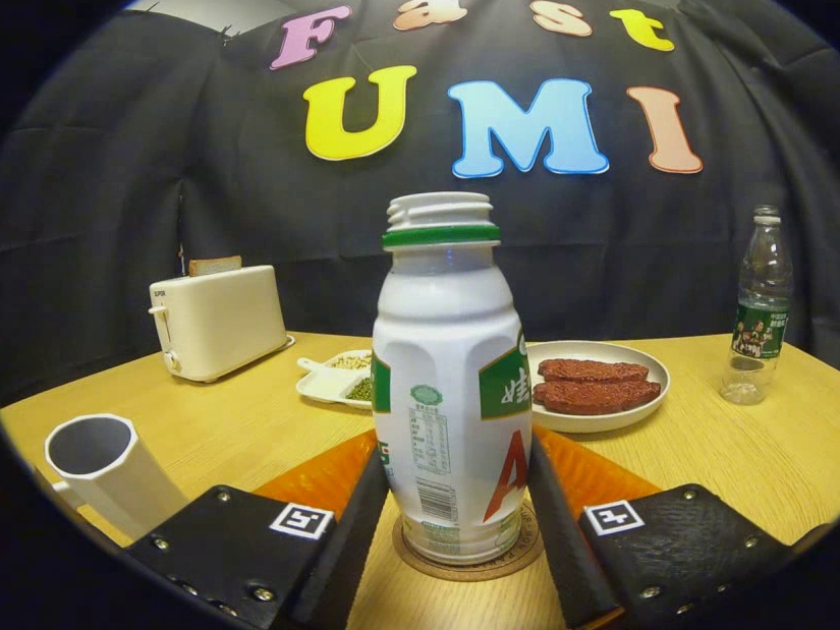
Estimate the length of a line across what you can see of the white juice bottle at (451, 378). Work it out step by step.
Physical size ≈ 5.1 cm
Endpoints: (374, 382), (529, 375)
Size in pixels = √((529 − 374)² + (382 − 375)²) = 155 px
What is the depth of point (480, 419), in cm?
9.6
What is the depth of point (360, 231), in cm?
78.0
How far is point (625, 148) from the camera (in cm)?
63.9
